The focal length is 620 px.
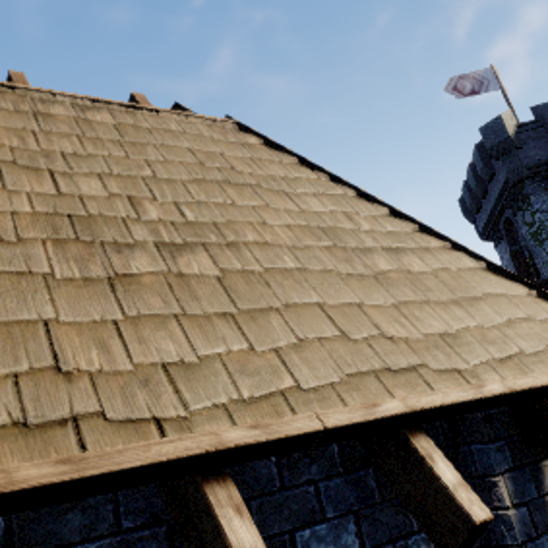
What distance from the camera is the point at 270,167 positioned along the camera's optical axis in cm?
558

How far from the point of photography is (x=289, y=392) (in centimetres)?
318

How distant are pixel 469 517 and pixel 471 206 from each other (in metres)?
36.2

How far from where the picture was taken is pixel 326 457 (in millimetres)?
3622

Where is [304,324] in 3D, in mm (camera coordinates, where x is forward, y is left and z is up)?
(3675, -175, -261)

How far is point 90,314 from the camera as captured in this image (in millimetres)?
3033

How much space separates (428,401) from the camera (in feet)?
11.3

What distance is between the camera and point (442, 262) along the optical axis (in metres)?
5.21

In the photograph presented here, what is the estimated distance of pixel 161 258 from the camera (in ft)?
12.1

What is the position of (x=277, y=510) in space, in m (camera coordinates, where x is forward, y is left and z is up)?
(3.34, -0.01, -1.15)

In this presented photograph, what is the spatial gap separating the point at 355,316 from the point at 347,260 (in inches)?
27.6

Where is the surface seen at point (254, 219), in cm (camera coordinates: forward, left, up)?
(460, 15, 43)

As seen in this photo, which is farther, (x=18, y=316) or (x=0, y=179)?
(x=0, y=179)

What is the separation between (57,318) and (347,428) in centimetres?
147

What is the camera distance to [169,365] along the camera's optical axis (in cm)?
300

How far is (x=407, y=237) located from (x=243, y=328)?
8.10 feet

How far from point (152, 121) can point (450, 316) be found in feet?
10.0

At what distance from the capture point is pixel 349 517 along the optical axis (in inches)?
141

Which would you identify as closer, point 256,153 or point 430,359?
point 430,359

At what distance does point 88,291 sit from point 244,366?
89 centimetres

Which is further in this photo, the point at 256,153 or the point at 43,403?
the point at 256,153

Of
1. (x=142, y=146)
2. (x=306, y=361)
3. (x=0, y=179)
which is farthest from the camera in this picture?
(x=142, y=146)

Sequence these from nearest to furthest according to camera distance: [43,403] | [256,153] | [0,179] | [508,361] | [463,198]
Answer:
[43,403]
[0,179]
[508,361]
[256,153]
[463,198]
